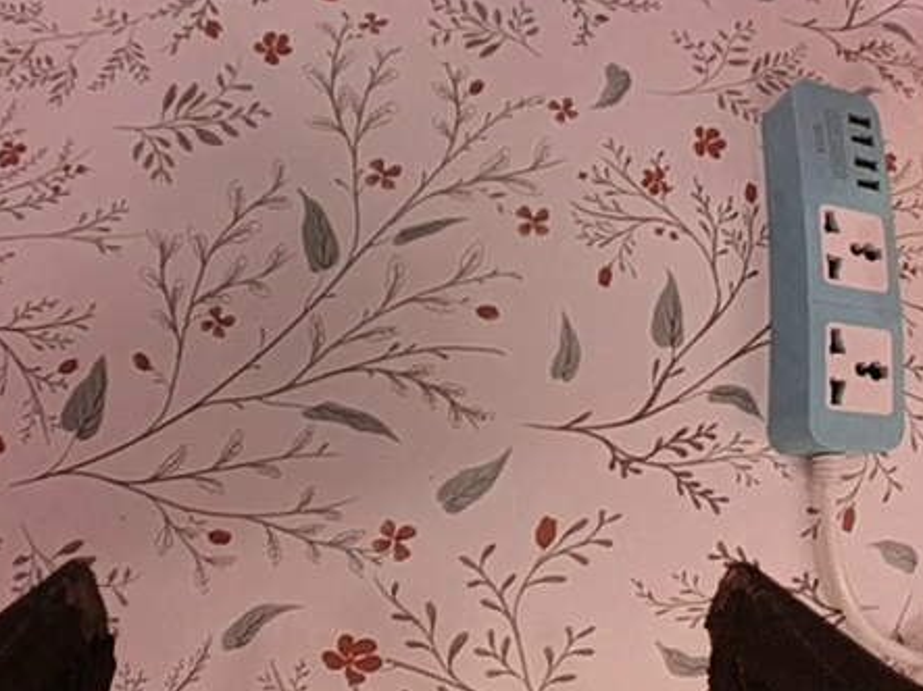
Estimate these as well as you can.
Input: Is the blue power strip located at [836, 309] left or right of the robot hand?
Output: The answer is right.
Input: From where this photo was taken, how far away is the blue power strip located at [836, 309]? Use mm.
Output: Estimated at 239 mm.
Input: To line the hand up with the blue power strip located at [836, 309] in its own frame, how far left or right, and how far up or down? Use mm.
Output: Go 165 mm to the right and 34 mm down.
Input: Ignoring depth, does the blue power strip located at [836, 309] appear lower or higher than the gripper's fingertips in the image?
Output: The blue power strip located at [836, 309] is higher in the image.
